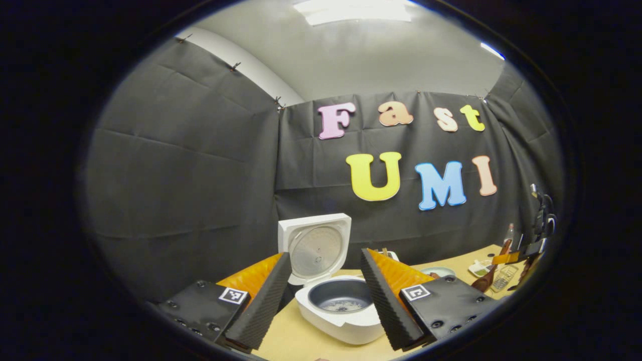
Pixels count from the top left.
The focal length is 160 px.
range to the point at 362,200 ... 93.5 cm
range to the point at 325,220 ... 45.4 cm
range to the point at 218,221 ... 65.7 cm
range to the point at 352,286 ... 42.7 cm
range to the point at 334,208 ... 96.8 cm
